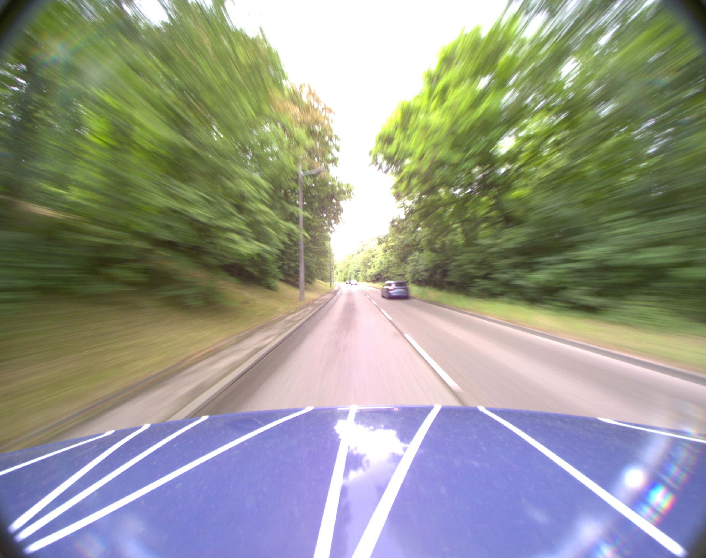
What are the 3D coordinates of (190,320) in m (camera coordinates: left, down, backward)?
(4.65, 1.09, -7.02)

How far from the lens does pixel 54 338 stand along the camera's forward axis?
13.4 ft

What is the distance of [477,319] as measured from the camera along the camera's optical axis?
9.34 metres

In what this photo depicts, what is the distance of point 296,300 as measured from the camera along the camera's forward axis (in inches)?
671

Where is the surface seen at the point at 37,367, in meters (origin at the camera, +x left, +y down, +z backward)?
(4.46, 1.20, -3.49)

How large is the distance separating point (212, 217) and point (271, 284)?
11169 millimetres

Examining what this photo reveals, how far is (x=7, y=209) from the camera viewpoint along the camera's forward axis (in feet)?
19.6

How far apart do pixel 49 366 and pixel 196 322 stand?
3.43m

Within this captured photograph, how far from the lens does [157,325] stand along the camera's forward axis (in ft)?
19.5

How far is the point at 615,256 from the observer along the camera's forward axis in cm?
628

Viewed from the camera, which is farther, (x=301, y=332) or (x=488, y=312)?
(x=488, y=312)

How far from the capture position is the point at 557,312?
26.2 feet

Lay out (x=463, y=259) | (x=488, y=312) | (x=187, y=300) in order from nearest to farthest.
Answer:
(x=187, y=300), (x=488, y=312), (x=463, y=259)

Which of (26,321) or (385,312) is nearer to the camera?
(26,321)

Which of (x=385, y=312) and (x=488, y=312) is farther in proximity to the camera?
(x=385, y=312)

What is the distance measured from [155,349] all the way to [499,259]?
11906 mm

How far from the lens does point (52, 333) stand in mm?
4146

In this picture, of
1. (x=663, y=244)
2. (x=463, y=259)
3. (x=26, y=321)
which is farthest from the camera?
(x=463, y=259)

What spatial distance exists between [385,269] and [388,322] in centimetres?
3226

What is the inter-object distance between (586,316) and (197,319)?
11477 mm

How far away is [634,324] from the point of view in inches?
241

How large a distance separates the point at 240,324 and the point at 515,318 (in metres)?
8.66

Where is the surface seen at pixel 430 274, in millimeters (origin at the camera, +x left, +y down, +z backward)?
(-6701, -658, -21780)
